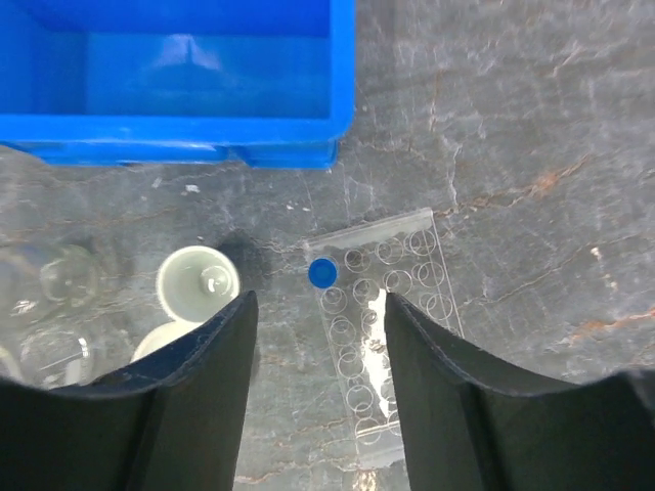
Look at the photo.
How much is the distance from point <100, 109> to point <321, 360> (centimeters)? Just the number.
21.5

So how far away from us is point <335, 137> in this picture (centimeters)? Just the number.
17.5

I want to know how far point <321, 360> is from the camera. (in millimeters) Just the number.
256

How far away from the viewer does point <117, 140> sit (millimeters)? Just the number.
174

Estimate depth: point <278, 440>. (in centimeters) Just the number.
25.5

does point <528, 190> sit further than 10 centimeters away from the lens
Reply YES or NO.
YES.

